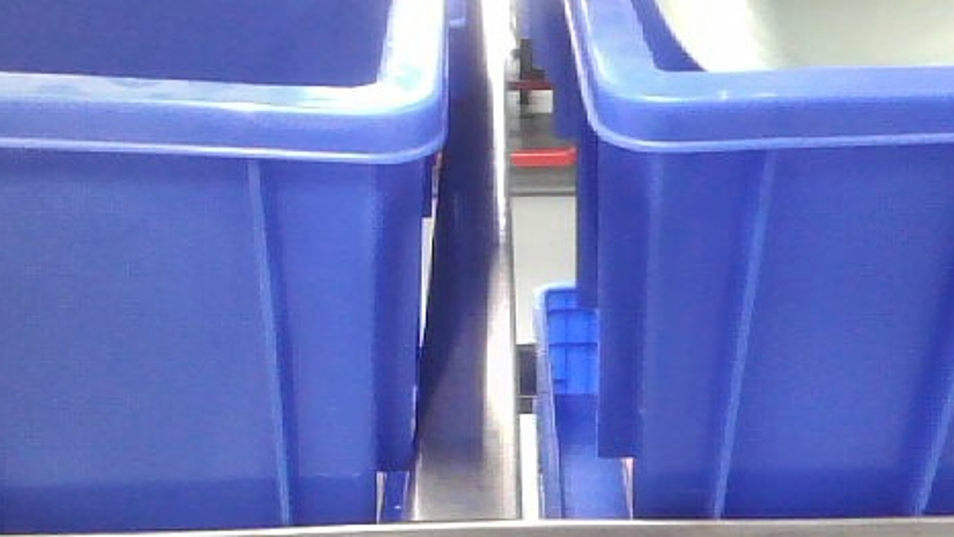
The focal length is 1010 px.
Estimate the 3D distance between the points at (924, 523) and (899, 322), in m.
0.07
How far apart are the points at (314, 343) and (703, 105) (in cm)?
13.5
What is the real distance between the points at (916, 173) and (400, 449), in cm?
19.4
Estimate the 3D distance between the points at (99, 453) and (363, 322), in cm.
10.2
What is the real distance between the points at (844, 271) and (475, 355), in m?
0.17
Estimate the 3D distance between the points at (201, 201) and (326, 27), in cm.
32.8
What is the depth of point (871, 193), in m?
0.28
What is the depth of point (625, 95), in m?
0.25
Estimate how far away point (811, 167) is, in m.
0.28
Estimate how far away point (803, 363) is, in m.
0.31
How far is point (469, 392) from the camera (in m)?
0.39
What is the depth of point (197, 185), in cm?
27.5
